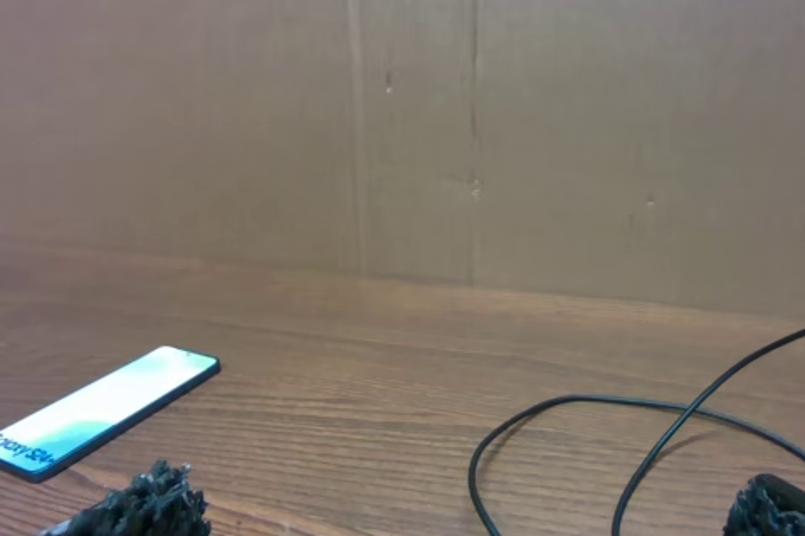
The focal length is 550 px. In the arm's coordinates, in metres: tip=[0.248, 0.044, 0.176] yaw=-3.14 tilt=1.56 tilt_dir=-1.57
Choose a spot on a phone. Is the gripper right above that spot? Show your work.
Phone: pixel (44, 442)
Going straight down, the gripper lands: below the picture
Offset right in the picture ≈ -0.306 m
Offset up in the picture ≈ 0.225 m
Picture right, in the arm's axes = (cos(yaw), sin(yaw)) = (cos(-3.14), sin(-3.14)) = (-1.000, -0.002)
Picture up, in the arm's axes = (-sin(yaw), cos(yaw)) = (0.002, -1.000)
Move = offset right × picture right + offset up × picture up = -0.306 × (-1.000, -0.002) + 0.225 × (0.002, -1.000) = (0.306, -0.224) m
New position = tip + move = (0.248, 0.044) + (0.306, -0.224) = (0.554, -0.180) m
Distance to move = √(0.306² + (-0.224)²) = 0.379 m
Lined up (within 0.02 m)? 0.379 ≥ 0.02, so no
